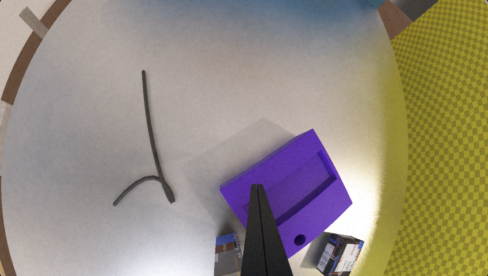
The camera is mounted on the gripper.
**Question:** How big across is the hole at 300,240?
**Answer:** 15 millimetres

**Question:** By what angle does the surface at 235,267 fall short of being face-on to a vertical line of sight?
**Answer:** 90 deg

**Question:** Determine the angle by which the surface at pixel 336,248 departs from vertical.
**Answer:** 0 deg

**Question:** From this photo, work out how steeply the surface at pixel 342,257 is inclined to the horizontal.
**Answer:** 0 deg

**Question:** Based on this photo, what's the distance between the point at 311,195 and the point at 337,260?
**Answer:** 124 millimetres

